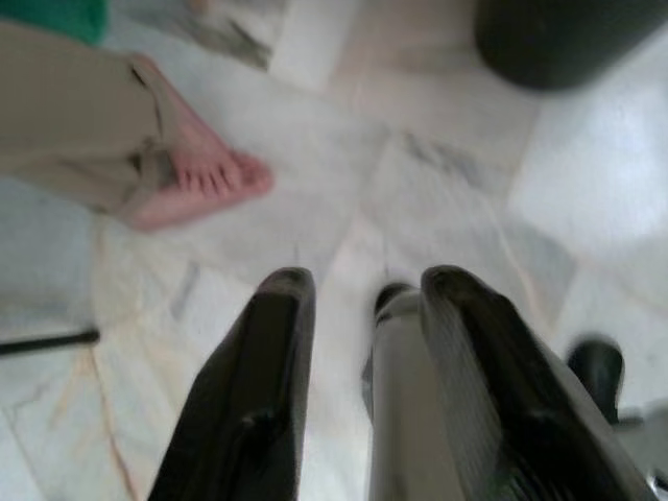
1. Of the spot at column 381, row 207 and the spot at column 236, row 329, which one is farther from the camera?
The spot at column 381, row 207
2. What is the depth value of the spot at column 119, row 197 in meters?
0.542m
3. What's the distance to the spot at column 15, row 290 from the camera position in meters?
0.730m
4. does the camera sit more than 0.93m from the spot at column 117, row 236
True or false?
False
